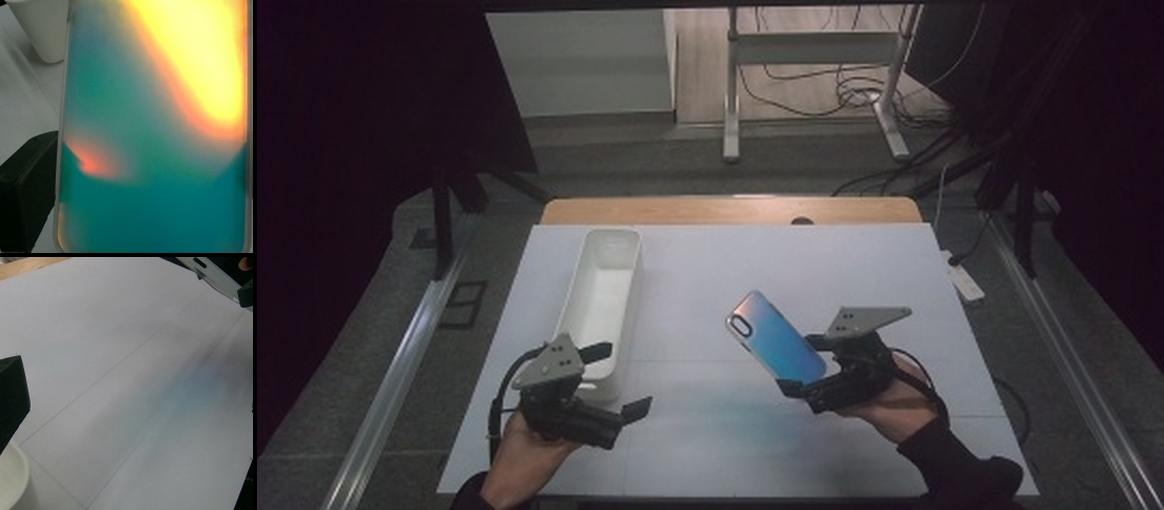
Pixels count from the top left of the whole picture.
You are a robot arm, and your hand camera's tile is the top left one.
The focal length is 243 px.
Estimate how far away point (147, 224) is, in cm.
8.0
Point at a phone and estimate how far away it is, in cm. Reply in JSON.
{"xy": [156, 138], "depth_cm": 8.2}
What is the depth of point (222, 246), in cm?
8.0
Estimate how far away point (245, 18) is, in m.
0.086
